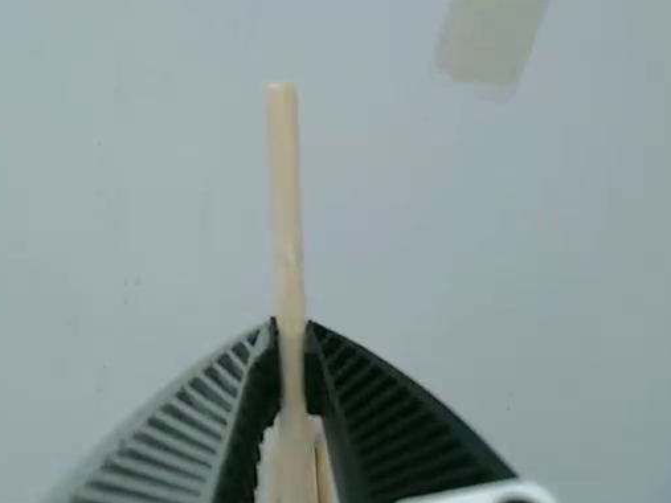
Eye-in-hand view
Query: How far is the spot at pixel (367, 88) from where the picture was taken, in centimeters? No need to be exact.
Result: It's roughly 35 cm from the lens.
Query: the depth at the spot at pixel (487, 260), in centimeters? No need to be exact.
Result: 40 cm from the camera.
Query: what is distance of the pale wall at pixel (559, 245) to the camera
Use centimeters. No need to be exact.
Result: The pale wall at pixel (559, 245) sits about 41 cm away.
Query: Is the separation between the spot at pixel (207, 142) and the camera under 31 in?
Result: Yes.
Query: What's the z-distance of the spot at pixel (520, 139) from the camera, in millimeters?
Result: About 377 mm from the camera.
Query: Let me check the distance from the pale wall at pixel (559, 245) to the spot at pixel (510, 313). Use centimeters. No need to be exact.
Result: It's about 6 cm.
